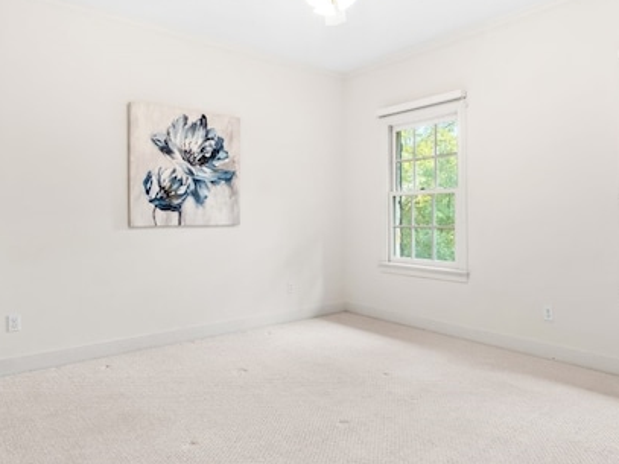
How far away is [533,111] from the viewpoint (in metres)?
3.68

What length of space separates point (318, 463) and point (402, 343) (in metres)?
2.03

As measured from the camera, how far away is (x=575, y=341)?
352cm

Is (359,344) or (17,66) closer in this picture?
(17,66)

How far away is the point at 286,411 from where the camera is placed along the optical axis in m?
2.77

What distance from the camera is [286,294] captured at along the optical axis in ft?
16.0

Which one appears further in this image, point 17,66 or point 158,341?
point 158,341

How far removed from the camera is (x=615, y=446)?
91.8 inches

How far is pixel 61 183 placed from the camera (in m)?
3.52

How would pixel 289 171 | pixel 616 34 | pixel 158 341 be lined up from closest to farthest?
1. pixel 616 34
2. pixel 158 341
3. pixel 289 171

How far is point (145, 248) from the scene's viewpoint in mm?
3935

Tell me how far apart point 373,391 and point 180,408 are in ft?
3.56

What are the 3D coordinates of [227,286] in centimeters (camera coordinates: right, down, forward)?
(-70, 46, 444)

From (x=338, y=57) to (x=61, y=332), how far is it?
321cm

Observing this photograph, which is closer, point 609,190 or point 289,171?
point 609,190

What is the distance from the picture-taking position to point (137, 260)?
390 cm

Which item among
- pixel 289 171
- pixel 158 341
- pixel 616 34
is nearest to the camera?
pixel 616 34

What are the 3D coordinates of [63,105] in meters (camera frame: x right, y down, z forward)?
(-1.67, -0.86, 3.51)

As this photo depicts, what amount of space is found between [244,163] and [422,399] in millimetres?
2505

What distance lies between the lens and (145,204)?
3.88 metres

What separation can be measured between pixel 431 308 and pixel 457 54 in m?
2.13

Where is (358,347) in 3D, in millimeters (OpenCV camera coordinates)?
(370, 875, 3997)

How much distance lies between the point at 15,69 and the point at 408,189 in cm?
323
